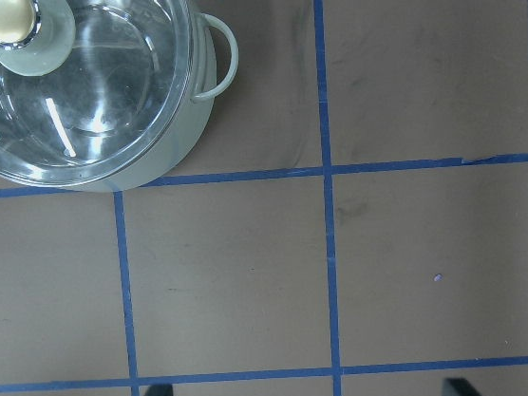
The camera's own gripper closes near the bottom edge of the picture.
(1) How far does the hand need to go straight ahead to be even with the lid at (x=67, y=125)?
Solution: 28.2 cm.
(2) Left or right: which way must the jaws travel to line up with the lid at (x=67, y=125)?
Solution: Left.
